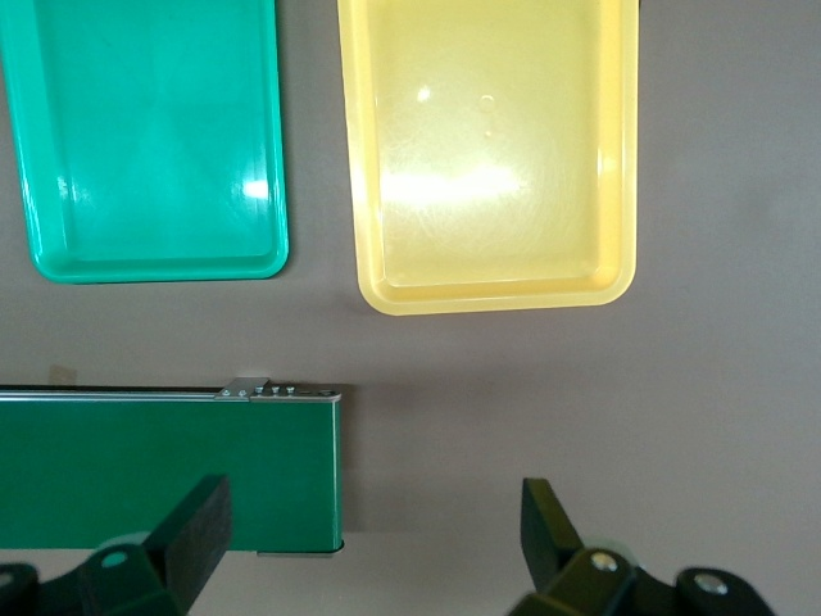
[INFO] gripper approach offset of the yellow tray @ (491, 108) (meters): 0.336
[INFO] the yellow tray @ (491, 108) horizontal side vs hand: right
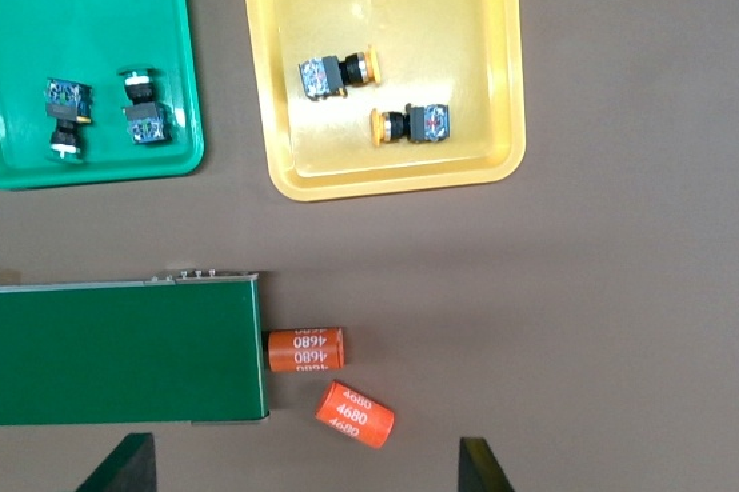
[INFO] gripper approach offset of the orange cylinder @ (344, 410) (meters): 0.392
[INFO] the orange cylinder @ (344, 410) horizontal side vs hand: right
